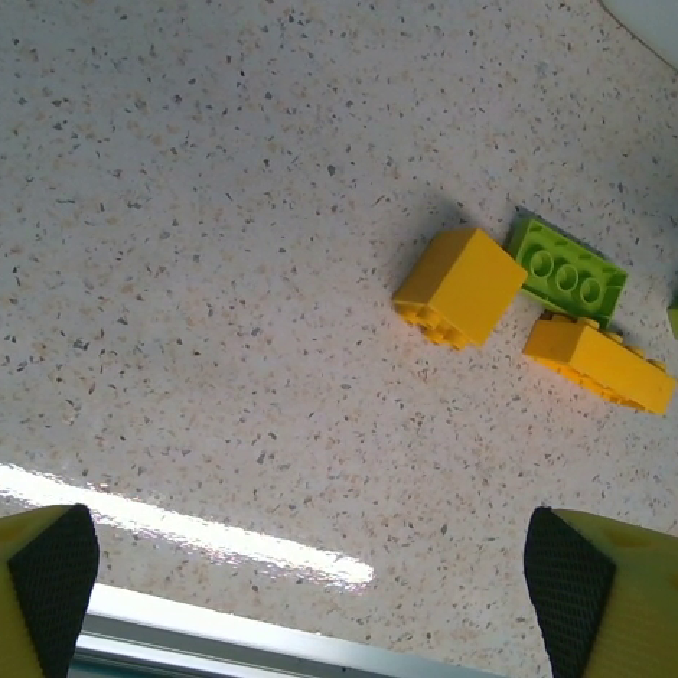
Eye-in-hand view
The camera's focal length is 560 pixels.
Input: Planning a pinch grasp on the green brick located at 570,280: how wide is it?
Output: The real width of the green brick located at 570,280 is roughly 3.2 cm.
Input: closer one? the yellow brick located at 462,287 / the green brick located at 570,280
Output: Looking at the yellow brick located at 462,287 and the green brick located at 570,280, what sits nearer the lens is the yellow brick.
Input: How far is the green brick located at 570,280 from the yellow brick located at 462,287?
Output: The green brick located at 570,280 and the yellow brick located at 462,287 are 7.7 cm apart.
